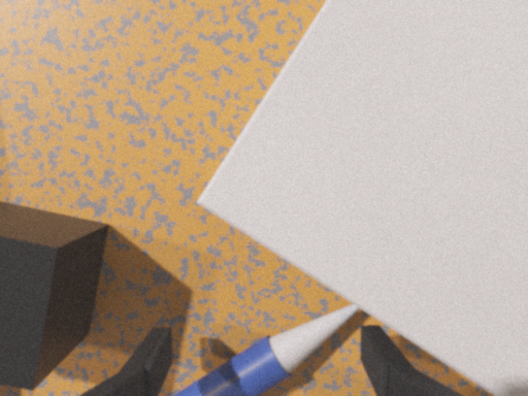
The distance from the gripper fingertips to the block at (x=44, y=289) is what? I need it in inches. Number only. 2.7
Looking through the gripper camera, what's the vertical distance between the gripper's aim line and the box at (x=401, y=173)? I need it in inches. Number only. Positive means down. -2.2
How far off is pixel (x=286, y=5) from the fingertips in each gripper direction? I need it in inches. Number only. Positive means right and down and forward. [+0.3, -4.3, +0.7]
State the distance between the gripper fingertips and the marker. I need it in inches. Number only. 0.3
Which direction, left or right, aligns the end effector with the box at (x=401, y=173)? right
